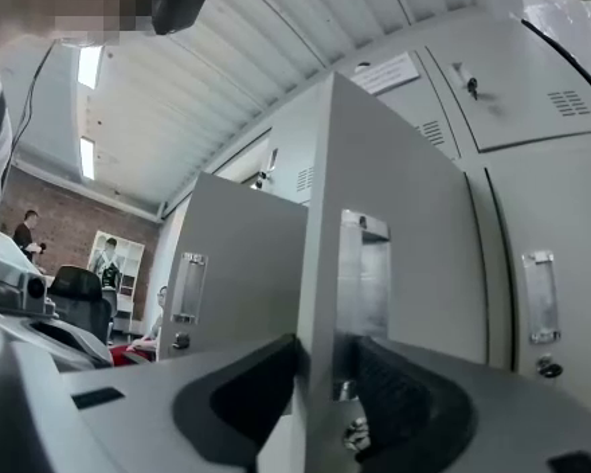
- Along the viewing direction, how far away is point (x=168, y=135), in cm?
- 226.1 centimetres
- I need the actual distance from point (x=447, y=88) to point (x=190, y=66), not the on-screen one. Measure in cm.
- 208.7 centimetres
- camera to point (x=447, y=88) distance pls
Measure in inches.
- 11.6 inches
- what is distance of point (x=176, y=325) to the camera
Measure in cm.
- 27.4 centimetres
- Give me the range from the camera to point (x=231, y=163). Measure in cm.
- 232.5 centimetres
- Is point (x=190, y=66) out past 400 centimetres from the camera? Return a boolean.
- false
